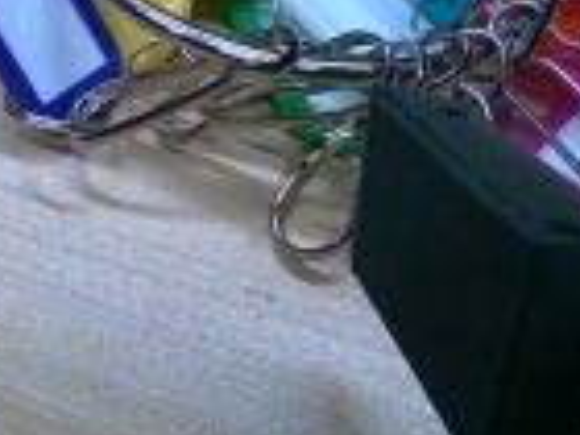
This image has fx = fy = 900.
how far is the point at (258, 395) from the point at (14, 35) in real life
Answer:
The actual distance between the point at (14, 35) and the point at (258, 395) is close to 6.5 centimeters.
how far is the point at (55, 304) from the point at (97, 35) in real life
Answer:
The actual distance between the point at (97, 35) and the point at (55, 304) is close to 4.5 centimeters.
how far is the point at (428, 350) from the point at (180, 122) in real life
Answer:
The actual distance between the point at (180, 122) and the point at (428, 350) is close to 6.7 centimeters.
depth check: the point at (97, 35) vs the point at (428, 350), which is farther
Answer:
Seen from the camera, of the point at (97, 35) and the point at (428, 350) the further one is the point at (97, 35).
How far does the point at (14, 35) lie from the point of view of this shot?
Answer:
The point at (14, 35) lies at roughly 13.4 centimeters from the camera.
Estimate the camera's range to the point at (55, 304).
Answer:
Along the camera's viewing axis, the point at (55, 304) is 12.8 centimeters out.
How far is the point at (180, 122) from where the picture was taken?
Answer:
The point at (180, 122) appears at a camera distance of 14.5 centimeters.
